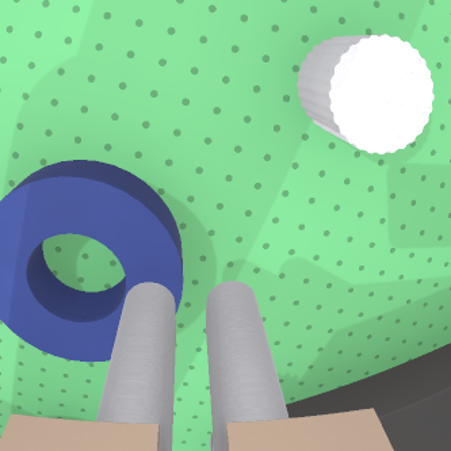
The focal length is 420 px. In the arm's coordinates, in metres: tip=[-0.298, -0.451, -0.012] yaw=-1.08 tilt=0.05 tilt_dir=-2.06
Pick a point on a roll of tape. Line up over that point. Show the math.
Roll of tape: pixel (88, 211)
Going straight down, the gripper lands at: (186, 240)
Error right in the image ≈ -0.028 m
Error up in the image ≈ 0.018 m
Image right, in the arm's axes = (cos(yaw), sin(yaw)) = (cos(-1.08), sin(-1.08)) = (0.471, -0.882)
Image up, in the arm's axes = (-sin(yaw), cos(yaw)) = (0.882, 0.471)
Move = error right × image right + error up × image up = -0.028 × (0.471, -0.882) + 0.018 × (0.882, 0.471) = (0.003, 0.033) m
Goal = tip + move = (-0.298, -0.451) + (0.003, 0.033) = (-0.295, -0.418) m
Distance to move = √(0.003² + 0.033²) = 0.033 m
Already lined up (within 0.02 m)? 0.033 ≥ 0.02, so no
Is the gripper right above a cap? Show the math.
Cap: pixel (367, 91)
Going straight down, the gripper lands at: (186, 240)
Error right in the image ≈ 0.046 m
Error up in the image ≈ 0.052 m
Image right, in the arm's axes = (cos(yaw), sin(yaw)) = (cos(-1.08), sin(-1.08)) = (0.471, -0.882)
Image up, in the arm's axes = (-sin(yaw), cos(yaw)) = (0.882, 0.471)
Move = error right × image right + error up × image up = 0.046 × (0.471, -0.882) + 0.052 × (0.882, 0.471) = (0.068, -0.016) m
Goal = tip + move = (-0.298, -0.451) + (0.068, -0.016) = (-0.230, -0.467) m
Distance to move = √(0.068² + (-0.016)²) = 0.070 m
Lined up (within 0.02 m)? 0.070 ≥ 0.02, so no
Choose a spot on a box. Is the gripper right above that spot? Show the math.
Box: pixel (443, 390)
Going straight down, the gripper lands at: (186, 240)
Error right in the image ≈ 0.107 m
Error up in the image ≈ -0.065 m
Image right, in the arm's axes = (cos(yaw), sin(yaw)) = (cos(-1.08), sin(-1.08)) = (0.471, -0.882)
Image up, in the arm's axes = (-sin(yaw), cos(yaw)) = (0.882, 0.471)
Move = error right × image right + error up × image up = 0.107 × (0.471, -0.882) + (-0.065) × (0.882, 0.471) = (-0.007, -0.125) m
Goal = tip + move = (-0.298, -0.451) + (-0.007, -0.125) = (-0.305, -0.576) m
Distance to move = √((-0.007)² + (-0.125)²) = 0.125 m
Lined up (within 0.02 m)? 0.125 ≥ 0.02, so no
